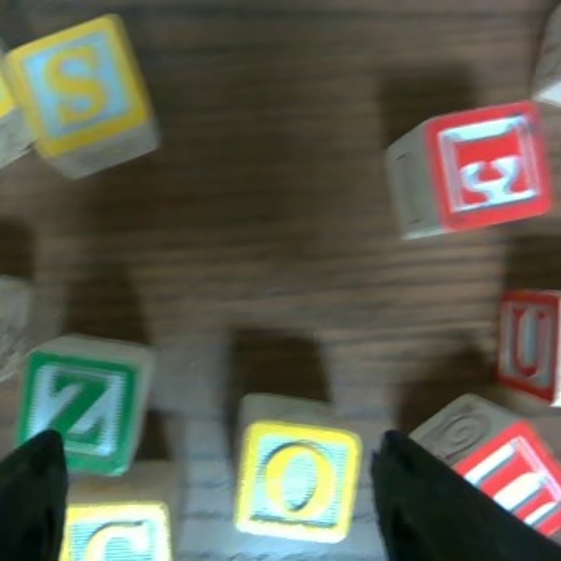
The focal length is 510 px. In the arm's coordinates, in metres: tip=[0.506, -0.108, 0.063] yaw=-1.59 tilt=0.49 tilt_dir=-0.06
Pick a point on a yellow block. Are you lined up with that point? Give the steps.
Yellow block: pixel (299, 465)
Going straight down, the gripper lands at: (208, 392)
Offset right in the image ~ 0.024 m
Offset up in the image ~ -0.013 m
Image right, in the arm's axes = (cos(yaw), sin(yaw)) = (cos(-1.59), sin(-1.59)) = (-0.019, -1.000)
Image up, in the arm's axes = (-sin(yaw), cos(yaw)) = (1.000, -0.019)
Move = offset right * image right + offset up * image up = 0.024 * (-0.019, -1.000) + (-0.013) * (1.000, -0.019) = (-0.013, -0.024) m
New position = tip + move = (0.506, -0.108) + (-0.013, -0.024) = (0.493, -0.132) m
Distance to move = sqrt((-0.013)**2 + (-0.024)**2) = 0.027 m
Lined up (within 0.02 m)? 0.027 >= 0.02, so no
